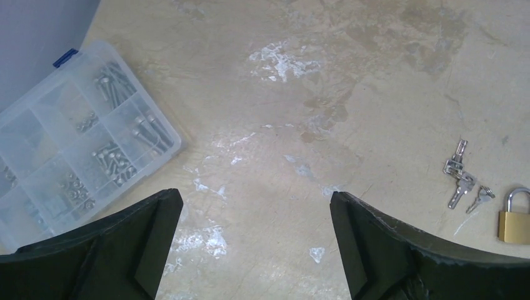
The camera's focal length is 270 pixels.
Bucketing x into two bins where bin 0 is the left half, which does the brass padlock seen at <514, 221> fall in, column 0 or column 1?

column 1

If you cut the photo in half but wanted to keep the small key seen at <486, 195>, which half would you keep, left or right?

right

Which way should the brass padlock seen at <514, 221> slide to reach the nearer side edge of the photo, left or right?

right

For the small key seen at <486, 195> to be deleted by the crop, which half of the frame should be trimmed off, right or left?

right

